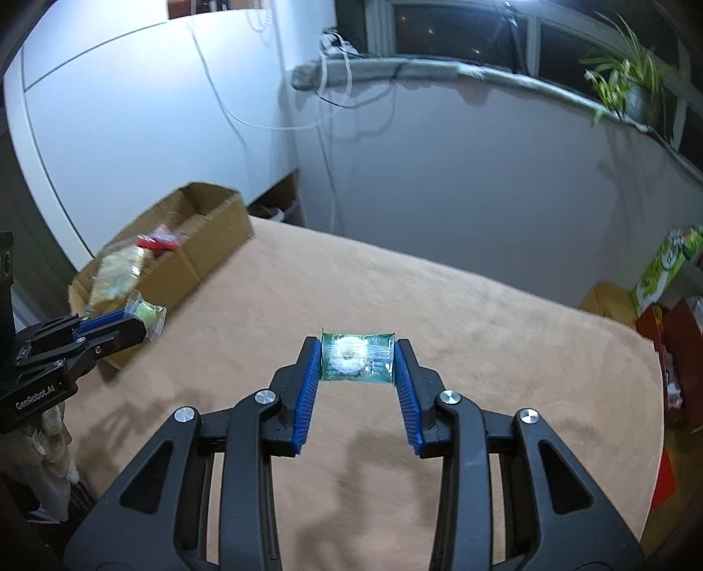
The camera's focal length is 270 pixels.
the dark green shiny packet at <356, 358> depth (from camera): 11.7 cm
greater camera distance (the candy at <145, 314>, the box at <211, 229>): the box
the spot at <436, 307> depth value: 23.9 cm
